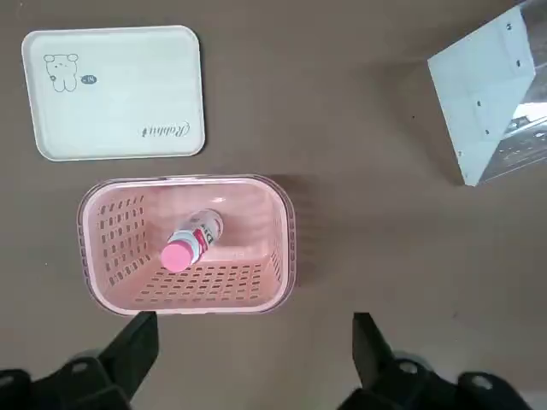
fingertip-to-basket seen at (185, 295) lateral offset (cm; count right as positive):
-14
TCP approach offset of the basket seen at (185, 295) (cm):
35
